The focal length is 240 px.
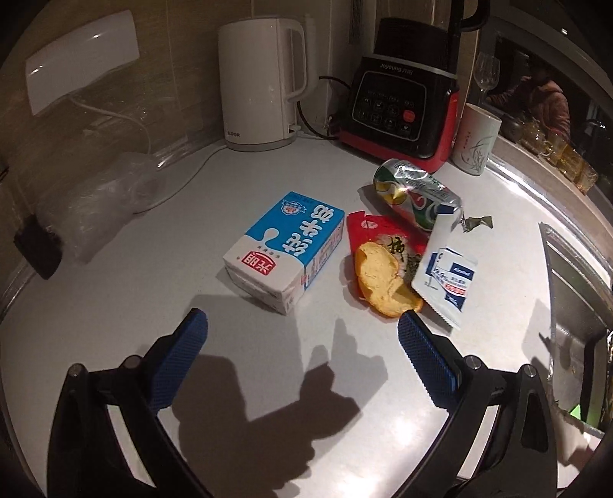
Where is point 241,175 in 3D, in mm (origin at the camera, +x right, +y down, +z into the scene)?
(-94, -115, 348)

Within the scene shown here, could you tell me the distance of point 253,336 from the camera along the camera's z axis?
0.606 ft

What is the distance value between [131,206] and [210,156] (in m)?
0.184

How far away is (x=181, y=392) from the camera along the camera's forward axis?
148 mm

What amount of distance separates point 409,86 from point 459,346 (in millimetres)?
355

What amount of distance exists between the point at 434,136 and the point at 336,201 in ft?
0.651

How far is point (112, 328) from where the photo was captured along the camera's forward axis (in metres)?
0.176

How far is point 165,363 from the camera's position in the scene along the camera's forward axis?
0.068 m

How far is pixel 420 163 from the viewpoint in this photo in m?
0.328

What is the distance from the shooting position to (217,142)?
440mm

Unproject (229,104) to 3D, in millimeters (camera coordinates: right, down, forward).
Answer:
(-129, -258, 347)

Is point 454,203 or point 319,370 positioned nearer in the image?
point 319,370

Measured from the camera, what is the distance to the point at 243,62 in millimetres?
282

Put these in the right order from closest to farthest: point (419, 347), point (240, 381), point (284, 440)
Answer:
point (419, 347) < point (284, 440) < point (240, 381)

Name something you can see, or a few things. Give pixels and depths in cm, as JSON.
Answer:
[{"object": "crushed can", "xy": [416, 195], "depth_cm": 23.8}, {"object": "red wrapper", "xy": [368, 230], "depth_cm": 25.7}, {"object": "wipe packet", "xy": [446, 278], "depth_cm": 21.7}, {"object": "counter", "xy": [115, 307], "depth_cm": 19.2}, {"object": "milk carton", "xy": [286, 251], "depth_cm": 19.1}]

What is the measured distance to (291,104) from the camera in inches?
14.34

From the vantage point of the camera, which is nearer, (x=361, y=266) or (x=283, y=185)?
(x=361, y=266)

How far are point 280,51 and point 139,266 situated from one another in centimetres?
37.1
